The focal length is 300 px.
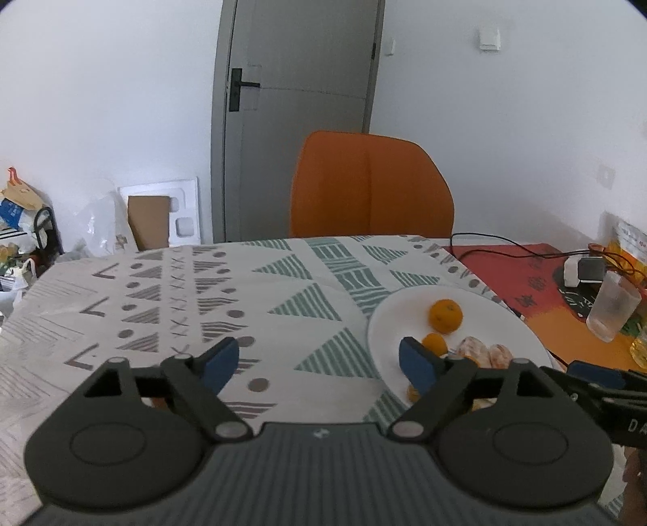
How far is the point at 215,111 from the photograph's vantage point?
4.216 ft

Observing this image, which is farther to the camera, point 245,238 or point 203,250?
point 245,238

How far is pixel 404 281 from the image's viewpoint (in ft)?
1.326

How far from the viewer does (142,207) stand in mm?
1352

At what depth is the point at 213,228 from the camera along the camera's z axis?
160.1 centimetres

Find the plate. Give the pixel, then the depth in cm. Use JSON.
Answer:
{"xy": [388, 324], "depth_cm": 28.7}

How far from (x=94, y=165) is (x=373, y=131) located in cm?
155.3

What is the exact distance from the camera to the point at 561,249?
2.156 ft

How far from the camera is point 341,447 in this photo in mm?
54

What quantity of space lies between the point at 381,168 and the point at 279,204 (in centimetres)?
98.8

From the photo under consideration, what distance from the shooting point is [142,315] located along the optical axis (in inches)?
11.37

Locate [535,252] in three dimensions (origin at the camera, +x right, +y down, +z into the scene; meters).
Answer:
(0.521, -0.044, 0.596)

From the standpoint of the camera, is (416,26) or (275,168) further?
(275,168)

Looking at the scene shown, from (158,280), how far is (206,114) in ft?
4.216

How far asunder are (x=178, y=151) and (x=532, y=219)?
5.128 ft

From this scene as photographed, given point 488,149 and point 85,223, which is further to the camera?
point 85,223

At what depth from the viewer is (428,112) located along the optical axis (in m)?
1.119

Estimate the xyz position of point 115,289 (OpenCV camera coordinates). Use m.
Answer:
(-0.262, 0.024, 0.319)
